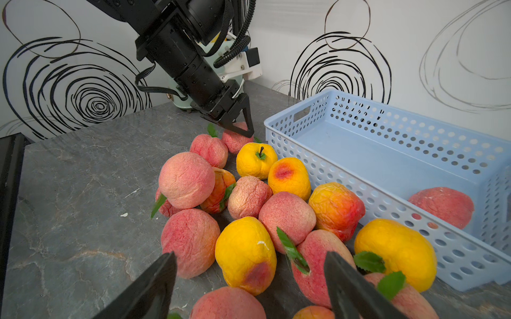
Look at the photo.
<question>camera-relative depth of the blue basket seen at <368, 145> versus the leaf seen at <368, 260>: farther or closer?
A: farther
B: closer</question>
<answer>A</answer>
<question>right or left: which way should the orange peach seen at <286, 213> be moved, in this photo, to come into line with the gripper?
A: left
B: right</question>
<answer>A</answer>
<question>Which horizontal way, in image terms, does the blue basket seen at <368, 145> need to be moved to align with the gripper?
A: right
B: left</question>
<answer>B</answer>
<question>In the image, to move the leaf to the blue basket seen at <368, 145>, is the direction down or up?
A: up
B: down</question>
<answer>A</answer>
